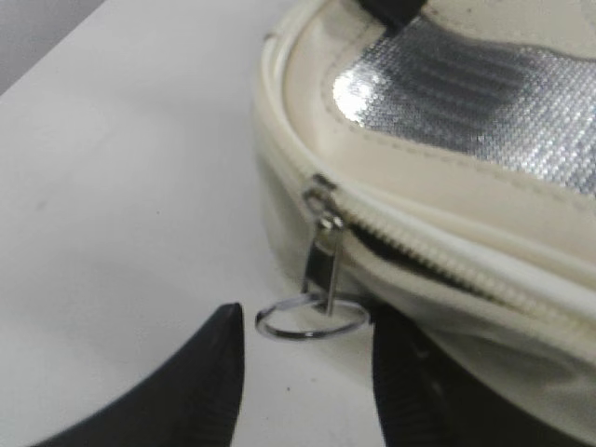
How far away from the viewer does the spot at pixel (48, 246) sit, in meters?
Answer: Depth: 0.287 meters.
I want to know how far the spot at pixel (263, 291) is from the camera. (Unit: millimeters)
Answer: I'd estimate 260 millimeters.
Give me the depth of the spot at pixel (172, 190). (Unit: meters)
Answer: Around 0.302 meters.
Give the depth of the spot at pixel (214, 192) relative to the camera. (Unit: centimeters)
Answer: 29.9 centimeters.
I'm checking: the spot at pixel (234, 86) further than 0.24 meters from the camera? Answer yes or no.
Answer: Yes.
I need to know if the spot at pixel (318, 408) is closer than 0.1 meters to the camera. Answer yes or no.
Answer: No.
